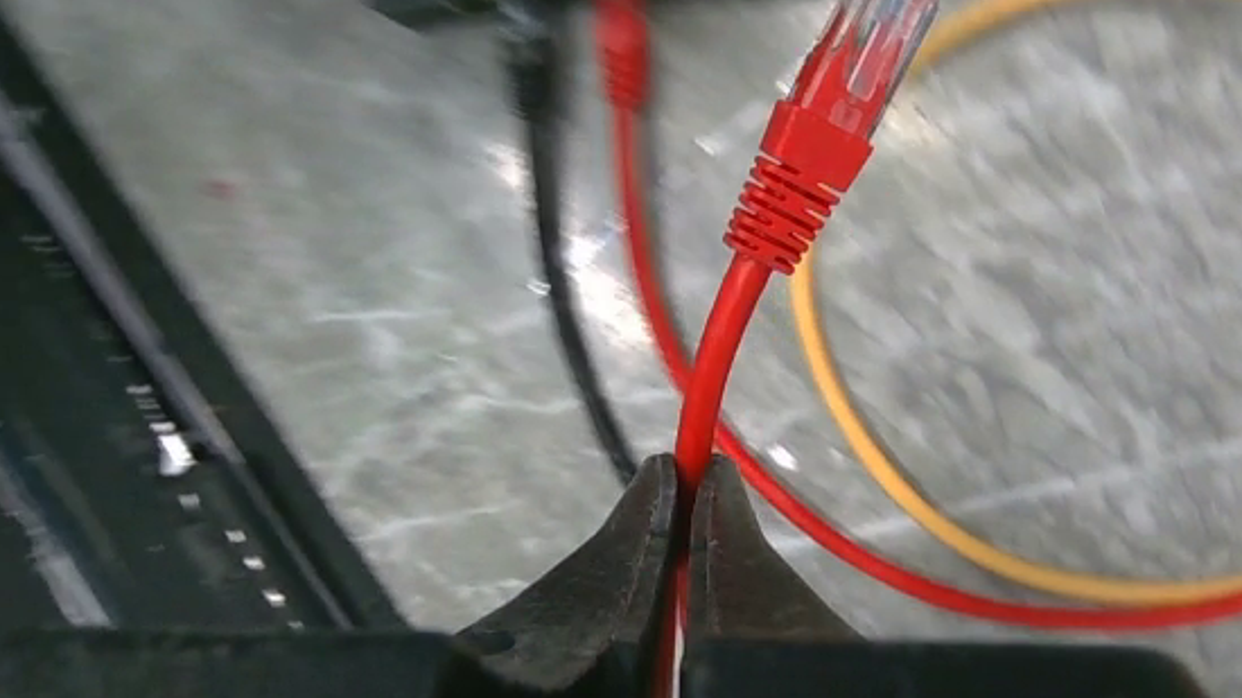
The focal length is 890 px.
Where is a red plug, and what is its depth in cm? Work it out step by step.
Location: (811, 156)
Opposite edges: (791, 95), (870, 132)
Span in the image = sqrt((870 - 791)^2 + (132 - 95)^2) = 87 px
True span ≈ 1.2 cm
Depth = focal length * true span / span in the image = 890 * 1.2 / 87 = 12.3 cm
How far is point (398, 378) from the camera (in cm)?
28.3
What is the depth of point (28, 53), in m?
0.30
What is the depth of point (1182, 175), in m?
0.23
